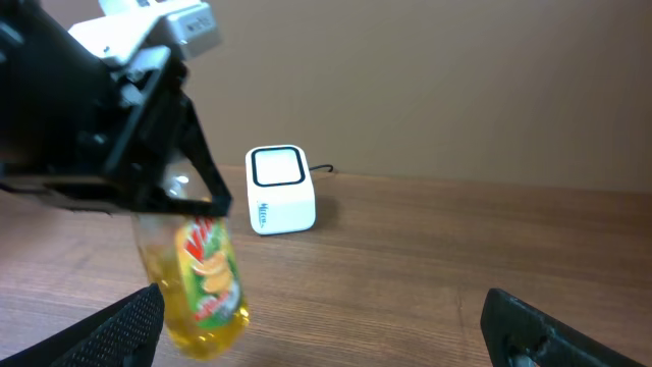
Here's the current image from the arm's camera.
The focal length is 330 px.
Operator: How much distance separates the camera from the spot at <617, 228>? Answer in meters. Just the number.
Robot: 0.460
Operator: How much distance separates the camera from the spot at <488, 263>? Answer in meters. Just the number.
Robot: 0.396
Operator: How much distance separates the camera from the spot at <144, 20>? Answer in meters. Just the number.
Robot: 0.159
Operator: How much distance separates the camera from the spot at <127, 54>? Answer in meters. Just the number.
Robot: 0.142
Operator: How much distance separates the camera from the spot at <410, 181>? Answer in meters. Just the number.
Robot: 0.601
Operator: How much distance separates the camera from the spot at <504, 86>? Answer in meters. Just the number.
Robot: 0.523
